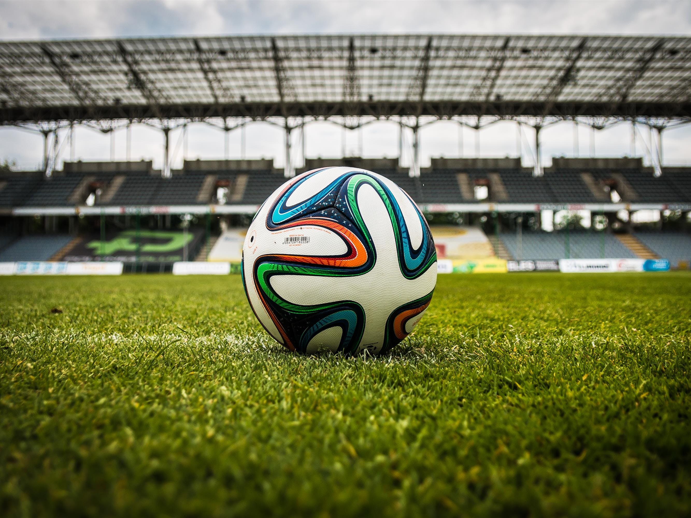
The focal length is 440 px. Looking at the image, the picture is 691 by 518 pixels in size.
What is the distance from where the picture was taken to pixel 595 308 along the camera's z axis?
5.37m

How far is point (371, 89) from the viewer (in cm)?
2845

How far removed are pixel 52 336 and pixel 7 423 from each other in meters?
2.15

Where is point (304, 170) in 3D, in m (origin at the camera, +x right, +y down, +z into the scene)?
(-3.16, -6.80, 34.05)

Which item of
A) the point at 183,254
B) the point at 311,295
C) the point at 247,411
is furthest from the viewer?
the point at 183,254

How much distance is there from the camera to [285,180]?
1331 inches

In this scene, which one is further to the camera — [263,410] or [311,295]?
[311,295]

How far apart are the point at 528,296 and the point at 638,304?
5.76ft

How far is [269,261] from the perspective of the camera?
2.53 m

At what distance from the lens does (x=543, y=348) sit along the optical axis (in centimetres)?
290

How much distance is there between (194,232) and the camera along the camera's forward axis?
31473mm

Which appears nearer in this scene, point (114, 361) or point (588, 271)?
point (114, 361)

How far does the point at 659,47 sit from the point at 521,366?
97.0ft

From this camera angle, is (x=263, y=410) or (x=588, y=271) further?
(x=588, y=271)

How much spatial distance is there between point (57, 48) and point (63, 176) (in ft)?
42.0

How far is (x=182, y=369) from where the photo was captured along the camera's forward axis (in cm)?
234

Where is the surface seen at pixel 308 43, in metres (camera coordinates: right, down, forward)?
(-1.98, -11.76, 24.08)

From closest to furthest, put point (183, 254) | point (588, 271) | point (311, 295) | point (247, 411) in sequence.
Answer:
point (247, 411) → point (311, 295) → point (588, 271) → point (183, 254)

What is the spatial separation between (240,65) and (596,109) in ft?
79.1

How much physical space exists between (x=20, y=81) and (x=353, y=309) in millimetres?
33649

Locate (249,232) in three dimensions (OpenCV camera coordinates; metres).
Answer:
(-0.61, -0.17, 2.80)

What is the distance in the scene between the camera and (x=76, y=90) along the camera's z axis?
1096 inches

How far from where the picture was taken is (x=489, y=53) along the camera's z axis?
24864 mm
